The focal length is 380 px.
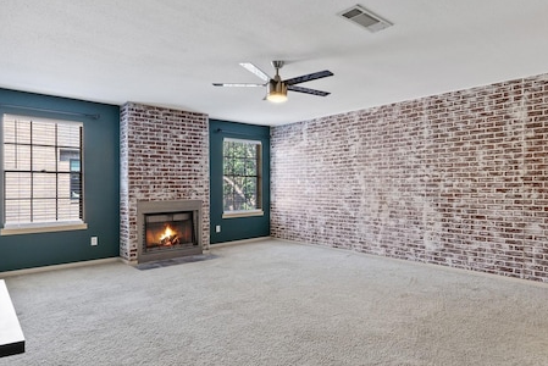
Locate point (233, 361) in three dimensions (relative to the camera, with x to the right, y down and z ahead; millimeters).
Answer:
(-265, 1219, 2588)

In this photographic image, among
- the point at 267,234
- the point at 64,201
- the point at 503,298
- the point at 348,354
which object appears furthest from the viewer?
the point at 267,234

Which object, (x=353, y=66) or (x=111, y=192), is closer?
(x=353, y=66)

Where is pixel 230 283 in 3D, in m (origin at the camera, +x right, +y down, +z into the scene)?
(-0.51, 1.22, 4.62)

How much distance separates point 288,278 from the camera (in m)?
4.77

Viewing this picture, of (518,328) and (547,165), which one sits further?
(547,165)

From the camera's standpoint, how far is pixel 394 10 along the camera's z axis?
2655 millimetres

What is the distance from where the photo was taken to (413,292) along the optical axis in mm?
4036

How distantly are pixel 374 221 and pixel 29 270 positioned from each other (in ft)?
16.5

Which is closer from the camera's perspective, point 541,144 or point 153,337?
point 153,337

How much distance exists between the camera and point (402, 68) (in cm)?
402

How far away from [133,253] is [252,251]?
190 cm

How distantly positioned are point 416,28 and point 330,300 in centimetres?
269

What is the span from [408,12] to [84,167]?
16.9 ft

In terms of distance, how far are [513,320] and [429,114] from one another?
3115 mm

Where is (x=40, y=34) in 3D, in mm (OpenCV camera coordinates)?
(-1925, -1236, 3360)

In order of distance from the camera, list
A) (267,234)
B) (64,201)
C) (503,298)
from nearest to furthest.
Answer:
(503,298), (64,201), (267,234)

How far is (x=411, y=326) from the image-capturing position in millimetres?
3069

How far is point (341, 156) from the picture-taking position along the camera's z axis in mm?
6695

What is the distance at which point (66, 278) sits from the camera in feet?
16.7

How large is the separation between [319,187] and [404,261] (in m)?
2.22

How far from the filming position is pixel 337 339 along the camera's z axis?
2861mm

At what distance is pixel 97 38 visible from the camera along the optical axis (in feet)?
11.1
